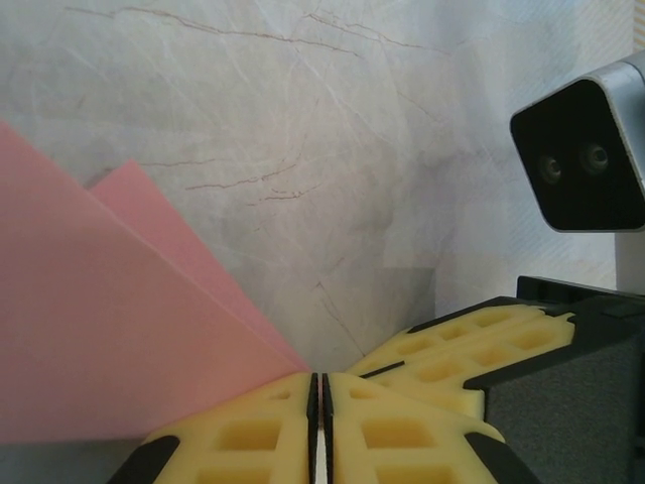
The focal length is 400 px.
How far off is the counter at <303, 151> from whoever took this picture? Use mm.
98 mm

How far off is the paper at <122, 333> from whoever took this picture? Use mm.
64 mm

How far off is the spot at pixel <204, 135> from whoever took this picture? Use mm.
79 mm

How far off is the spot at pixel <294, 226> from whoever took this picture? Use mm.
97 mm

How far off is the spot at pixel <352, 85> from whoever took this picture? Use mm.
110 mm

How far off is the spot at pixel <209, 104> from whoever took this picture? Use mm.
80 mm

